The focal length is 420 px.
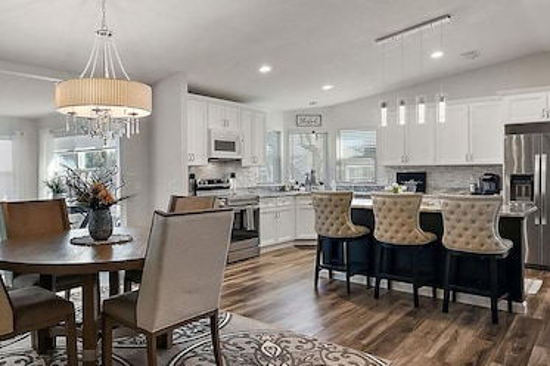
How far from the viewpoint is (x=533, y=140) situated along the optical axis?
576 centimetres

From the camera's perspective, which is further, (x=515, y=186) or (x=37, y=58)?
(x=515, y=186)

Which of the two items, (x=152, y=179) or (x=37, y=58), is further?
(x=152, y=179)

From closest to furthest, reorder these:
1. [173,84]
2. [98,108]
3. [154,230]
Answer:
[154,230], [98,108], [173,84]

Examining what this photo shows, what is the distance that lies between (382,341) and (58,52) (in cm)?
390

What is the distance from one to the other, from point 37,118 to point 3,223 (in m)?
5.83

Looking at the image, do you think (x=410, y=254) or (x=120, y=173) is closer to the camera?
(x=410, y=254)

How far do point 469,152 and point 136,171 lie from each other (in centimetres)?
470

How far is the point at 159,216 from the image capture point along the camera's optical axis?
84.4 inches

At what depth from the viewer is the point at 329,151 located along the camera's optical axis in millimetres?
8069

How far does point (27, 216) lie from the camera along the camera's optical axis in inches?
128

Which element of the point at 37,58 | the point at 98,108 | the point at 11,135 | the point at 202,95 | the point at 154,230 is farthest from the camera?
the point at 11,135

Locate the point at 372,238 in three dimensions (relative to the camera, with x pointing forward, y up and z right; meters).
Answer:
(4.80, -0.59, 1.01)

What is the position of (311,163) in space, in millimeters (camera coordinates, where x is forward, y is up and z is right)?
(8201, 384, 637)

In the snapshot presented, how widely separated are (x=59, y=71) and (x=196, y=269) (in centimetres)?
342

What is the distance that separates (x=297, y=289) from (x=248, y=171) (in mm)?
3062

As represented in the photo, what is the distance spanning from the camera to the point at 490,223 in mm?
3728

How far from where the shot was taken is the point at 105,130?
10.5 feet

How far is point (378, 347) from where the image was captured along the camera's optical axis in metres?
3.14

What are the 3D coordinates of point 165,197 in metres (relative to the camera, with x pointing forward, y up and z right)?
(5.35, -0.18, -1.43)

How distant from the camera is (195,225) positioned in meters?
2.26

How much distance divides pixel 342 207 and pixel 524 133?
10.3 ft

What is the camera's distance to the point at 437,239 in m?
4.34
